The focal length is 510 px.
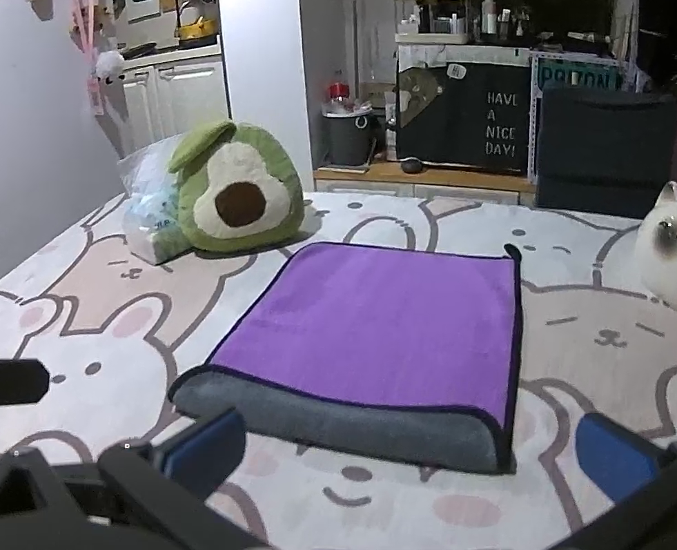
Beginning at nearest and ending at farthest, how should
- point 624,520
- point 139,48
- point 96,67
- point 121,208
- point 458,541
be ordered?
1. point 624,520
2. point 458,541
3. point 121,208
4. point 96,67
5. point 139,48

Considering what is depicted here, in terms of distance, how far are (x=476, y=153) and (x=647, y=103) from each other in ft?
3.839

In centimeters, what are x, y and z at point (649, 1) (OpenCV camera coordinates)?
(116.2, -110.0, 152.1)

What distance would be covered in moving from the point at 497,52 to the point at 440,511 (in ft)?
6.871

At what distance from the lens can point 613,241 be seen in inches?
25.43

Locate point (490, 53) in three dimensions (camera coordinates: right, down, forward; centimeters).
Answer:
(62.8, -96.9, 201.0)

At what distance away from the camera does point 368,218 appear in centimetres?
77.0

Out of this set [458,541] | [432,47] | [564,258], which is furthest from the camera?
[432,47]

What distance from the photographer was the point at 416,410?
407 mm

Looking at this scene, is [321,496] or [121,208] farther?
[121,208]

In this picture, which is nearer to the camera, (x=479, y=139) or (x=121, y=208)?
(x=121, y=208)

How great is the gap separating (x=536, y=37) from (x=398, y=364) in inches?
82.65

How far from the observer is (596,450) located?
0.111m

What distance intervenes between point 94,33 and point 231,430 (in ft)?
4.507

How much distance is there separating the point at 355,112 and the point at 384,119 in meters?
0.194

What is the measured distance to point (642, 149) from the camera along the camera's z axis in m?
1.162

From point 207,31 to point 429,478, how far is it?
256.6 centimetres

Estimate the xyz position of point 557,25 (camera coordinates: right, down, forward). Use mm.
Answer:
(1011, -1224, 2099)

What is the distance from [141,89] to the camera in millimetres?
2617

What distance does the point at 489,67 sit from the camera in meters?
2.038

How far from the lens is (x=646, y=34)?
5.224 feet

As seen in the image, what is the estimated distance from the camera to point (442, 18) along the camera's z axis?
80.94 inches
